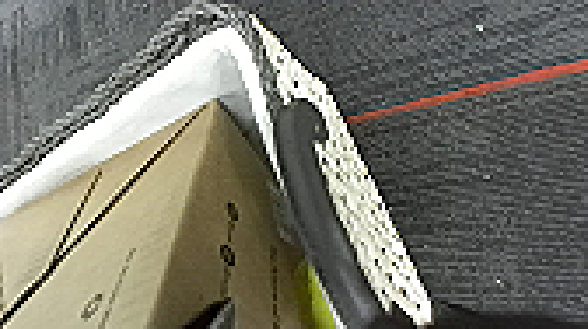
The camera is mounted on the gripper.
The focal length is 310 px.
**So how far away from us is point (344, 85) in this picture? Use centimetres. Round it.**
roughly 31 cm

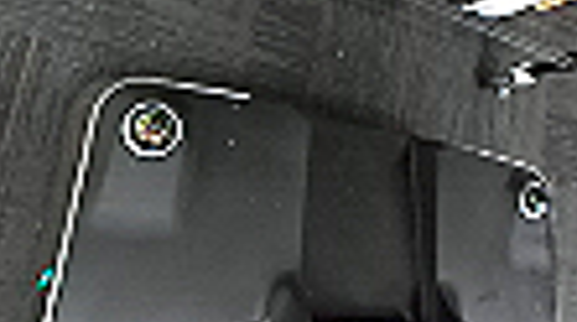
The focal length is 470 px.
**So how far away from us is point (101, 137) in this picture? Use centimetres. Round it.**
roughly 44 cm

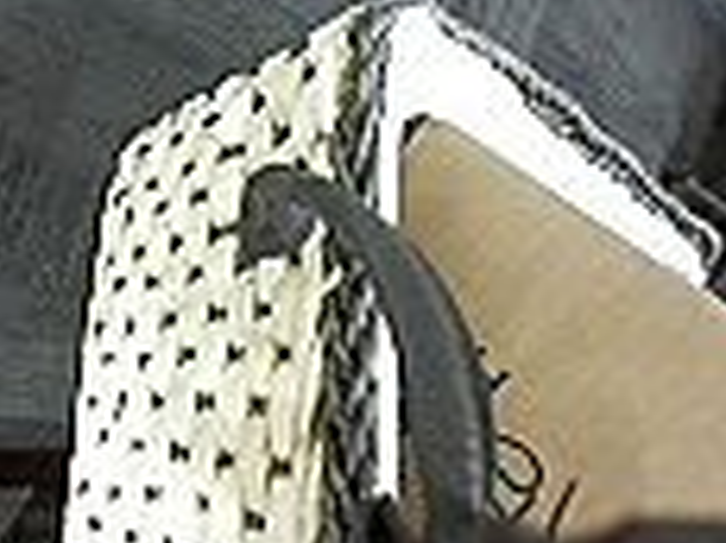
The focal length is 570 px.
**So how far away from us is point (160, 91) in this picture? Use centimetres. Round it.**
roughly 69 cm

